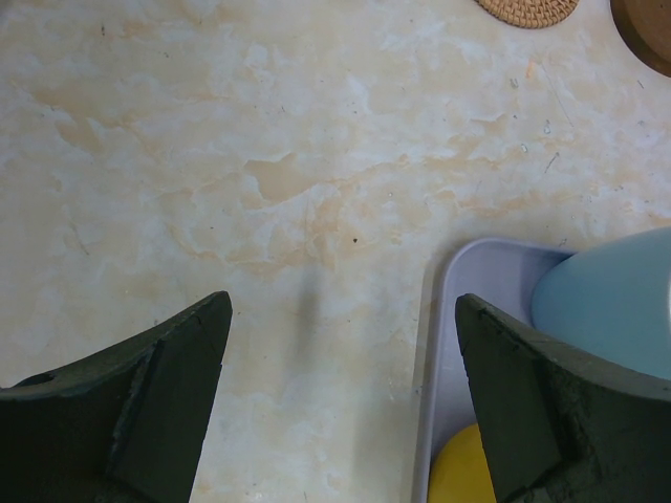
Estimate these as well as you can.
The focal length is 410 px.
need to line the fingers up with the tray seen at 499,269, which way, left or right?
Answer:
Right
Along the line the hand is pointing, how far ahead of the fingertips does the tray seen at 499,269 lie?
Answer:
76 millimeters
